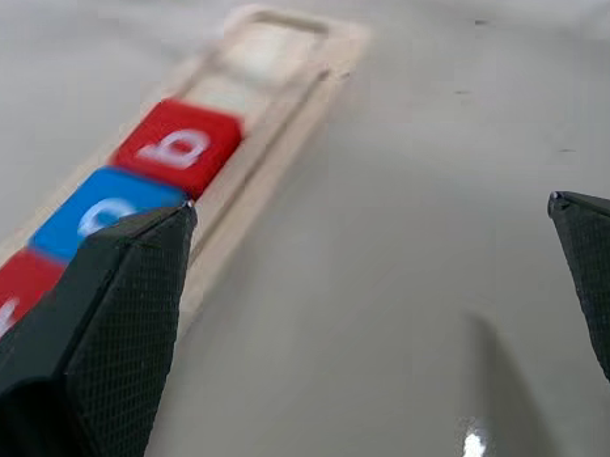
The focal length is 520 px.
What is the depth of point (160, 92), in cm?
17.9
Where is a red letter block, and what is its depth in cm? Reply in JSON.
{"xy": [181, 143], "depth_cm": 15.3}
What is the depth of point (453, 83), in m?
0.183
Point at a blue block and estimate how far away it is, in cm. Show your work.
Location: (111, 193)
Endpoints: (29, 243), (148, 181)
Apparent span = sqrt((148 - 29)**2 + (243 - 181)**2) = 134 px
Real span ~ 3.3 cm
Distance from the camera = focal length * real span / apparent span = 520 * 3.3 / 134 = 12.8 cm
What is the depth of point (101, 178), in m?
0.145
